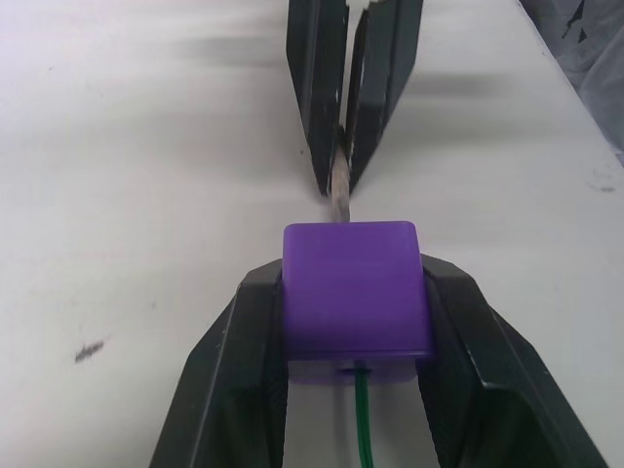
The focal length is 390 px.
For the log: distance between point (321, 344) and the purple block near (355, 292) in cm?
Answer: about 1.2 cm
How far off is point (355, 334) from whoever took this picture in cm?
Answer: about 7.2 cm
Tell me how far it is between point (271, 311) and point (261, 296). Report lengths in cm.
Answer: about 0.5 cm
In this image, is the purple block near (355, 292) over 6 cm away from the camera? Reply YES or NO.
Answer: YES
How far is point (321, 344) from me, looking through this camera in cm?
Answer: about 7.2 cm
